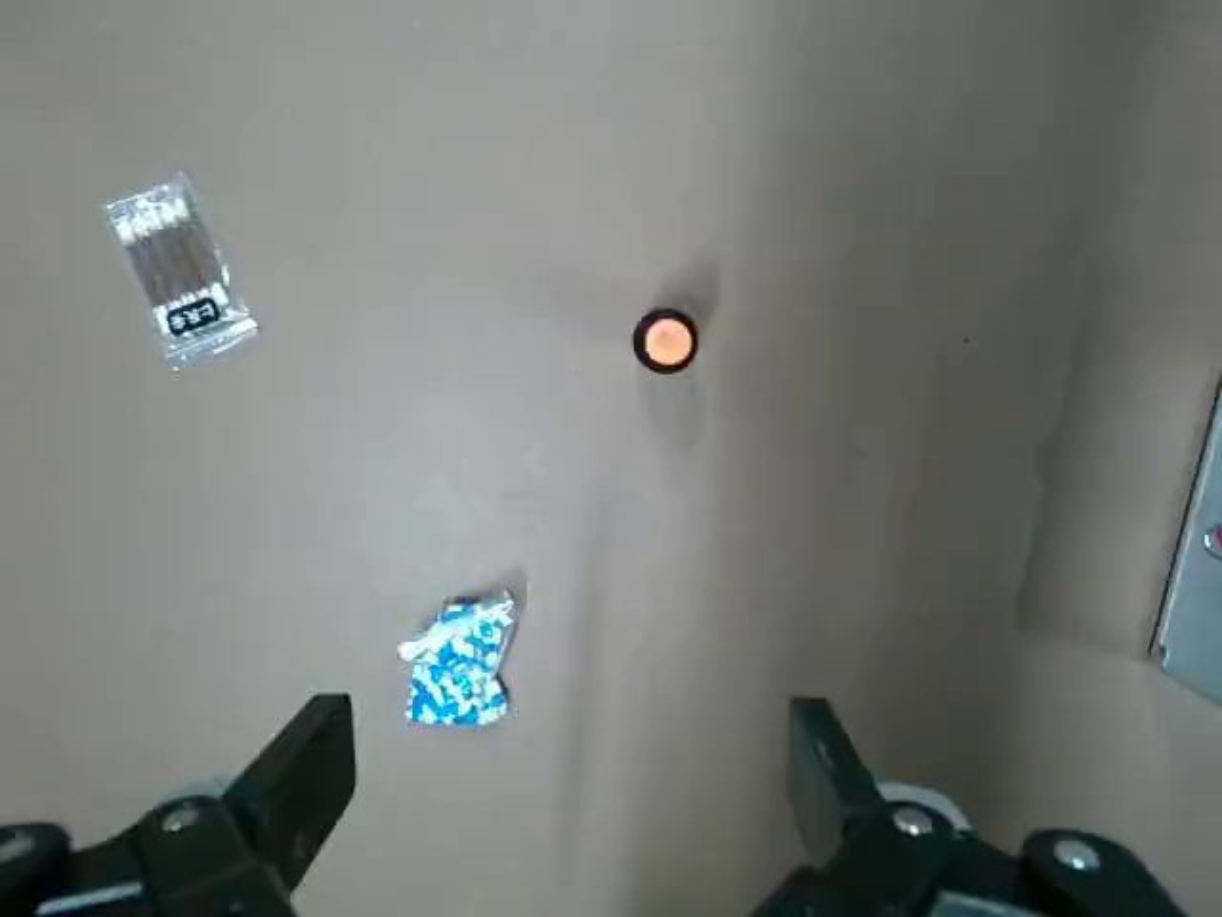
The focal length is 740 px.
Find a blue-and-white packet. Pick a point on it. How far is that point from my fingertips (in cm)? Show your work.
Where the fingertips would meet: at (575, 709), depth ≈ 15.6 cm
Blue-and-white packet: at (457, 663), depth ≈ 59.6 cm
Ahead = object depth - fingertip depth = 59.6 - 15.6 = 44.0 cm
Right of the fingertips ≈ -11.8 cm
Down from the fingertips ≈ 10.6 cm
Straight-line distance = sqrt(ahead^2 + right^2 + down^2) = sqrt(44.0^2 + (-11.8)^2 + 10.6^2) = 46.8 cm
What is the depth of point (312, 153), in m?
0.545
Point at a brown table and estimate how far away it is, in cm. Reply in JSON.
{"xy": [858, 230], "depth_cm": 55.2}
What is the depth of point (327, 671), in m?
0.618
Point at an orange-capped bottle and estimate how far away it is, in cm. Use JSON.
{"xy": [665, 341], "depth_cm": 47.7}
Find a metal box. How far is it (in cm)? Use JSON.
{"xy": [1192, 556], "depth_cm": 57.5}
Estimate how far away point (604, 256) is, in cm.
55.6
